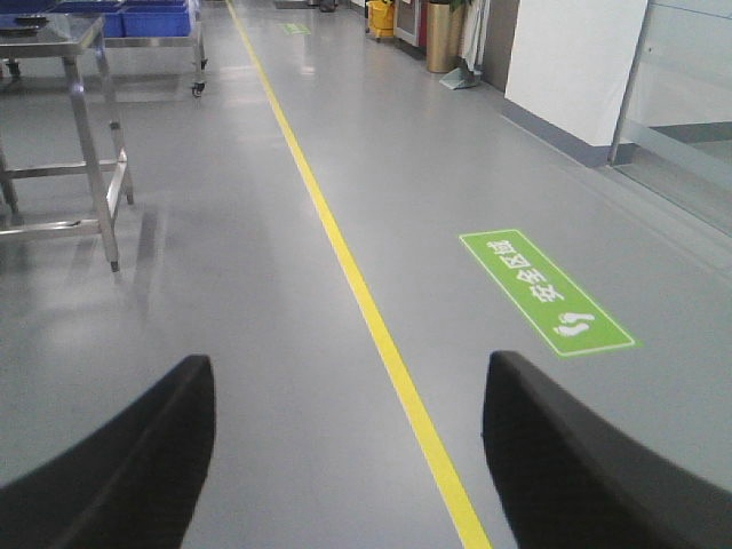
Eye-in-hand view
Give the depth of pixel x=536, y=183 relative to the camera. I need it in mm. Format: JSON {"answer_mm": 2744}
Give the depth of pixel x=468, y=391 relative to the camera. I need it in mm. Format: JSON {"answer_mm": 1499}
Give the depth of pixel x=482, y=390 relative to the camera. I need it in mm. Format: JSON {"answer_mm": 1504}
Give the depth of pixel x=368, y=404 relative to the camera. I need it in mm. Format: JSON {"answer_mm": 1453}
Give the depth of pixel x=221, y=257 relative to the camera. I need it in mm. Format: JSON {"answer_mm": 2074}
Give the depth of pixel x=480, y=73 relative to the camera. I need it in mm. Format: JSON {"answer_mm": 4408}
